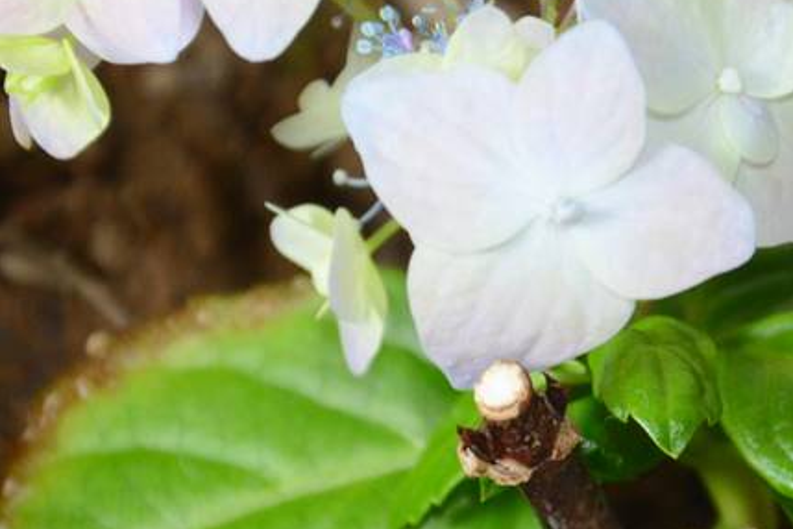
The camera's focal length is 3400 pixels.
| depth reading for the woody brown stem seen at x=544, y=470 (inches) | 13 |
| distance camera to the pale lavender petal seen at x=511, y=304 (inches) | 12 |
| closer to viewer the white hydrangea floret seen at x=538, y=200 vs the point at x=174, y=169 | white hydrangea floret seen at x=538, y=200 |
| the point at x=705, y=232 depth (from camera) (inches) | 12 |
